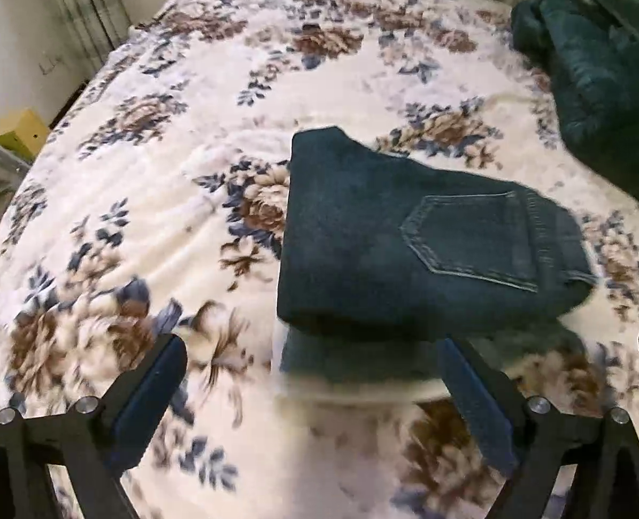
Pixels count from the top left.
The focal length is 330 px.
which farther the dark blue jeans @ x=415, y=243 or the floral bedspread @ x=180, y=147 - The floral bedspread.
